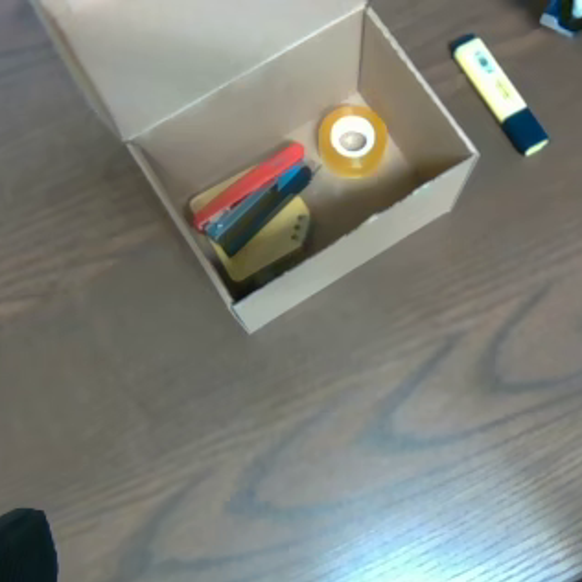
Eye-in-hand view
<question>Which direction should the lid be nudged, left or right, to bring it sideways toward the yellow tape roll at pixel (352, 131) in the picture?</question>
<answer>right</answer>
<question>After an up-down flip of the picture, where would the lid sit relative to the yellow tape roll: right or left?</question>
<answer>left</answer>
